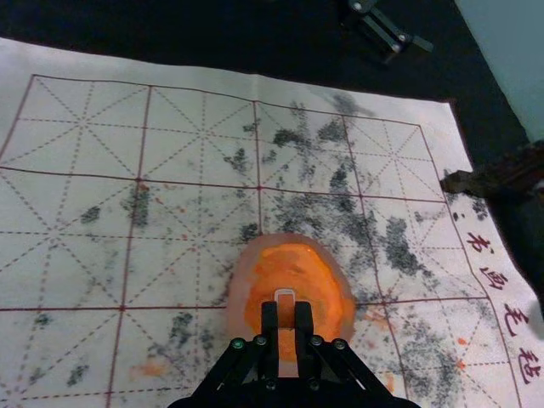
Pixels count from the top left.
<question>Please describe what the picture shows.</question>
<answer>A black robotic gripper is positioned over a rounded object with an orange surface, which rests on a white practice sheet printed with a red grid and marked with dark and orange smudges.</answer>
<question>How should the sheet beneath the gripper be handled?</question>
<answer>It should be lifted gently by its edges and kept flat, so that it does not crease and the smudges are not spread further.</answer>
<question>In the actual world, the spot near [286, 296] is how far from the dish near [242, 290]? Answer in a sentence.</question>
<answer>The actual distance between the spot near [286, 296] and the dish near [242, 290] is close to 8.1 cm.</answer>
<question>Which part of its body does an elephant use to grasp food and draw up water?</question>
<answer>An elephant uses its trunk to grasp food and draw up water.</answer>
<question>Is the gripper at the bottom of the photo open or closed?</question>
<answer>The gripper appears to be closed or nearly closed, with its two fingers close together.</answer>
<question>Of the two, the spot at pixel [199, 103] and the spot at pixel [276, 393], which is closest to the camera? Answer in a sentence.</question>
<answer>Of the spot at pixel [276, 393] and the spot at pixel [199, 103], the one nearer the lens is the spot at pixel [276, 393].</answer>
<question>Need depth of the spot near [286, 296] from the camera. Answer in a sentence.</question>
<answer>The camera's distance to the spot near [286, 296] comes out to 15.7 cm.</answer>
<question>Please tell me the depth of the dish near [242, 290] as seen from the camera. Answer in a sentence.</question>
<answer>The distance from the camera to the dish near [242, 290] is 23.2 cm.</answer>
